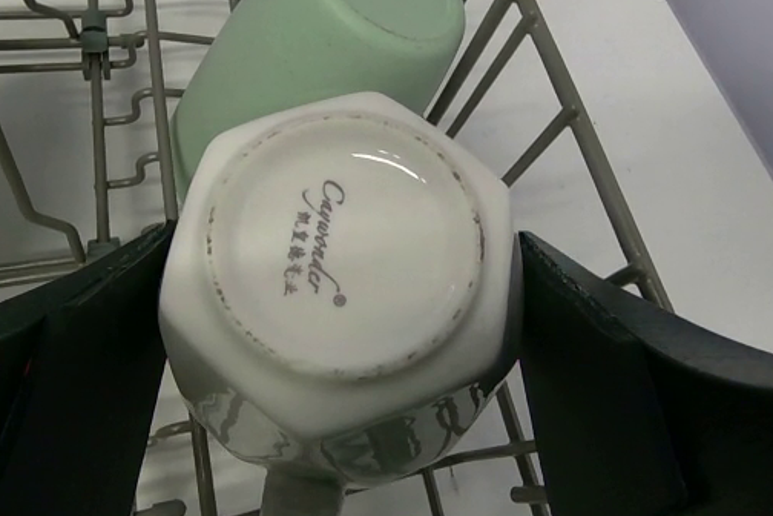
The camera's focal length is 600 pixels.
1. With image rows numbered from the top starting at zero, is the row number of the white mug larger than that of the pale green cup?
Yes.
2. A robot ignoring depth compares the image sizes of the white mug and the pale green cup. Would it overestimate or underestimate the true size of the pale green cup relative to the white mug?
Underestimate.
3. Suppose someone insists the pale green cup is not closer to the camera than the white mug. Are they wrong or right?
Right.
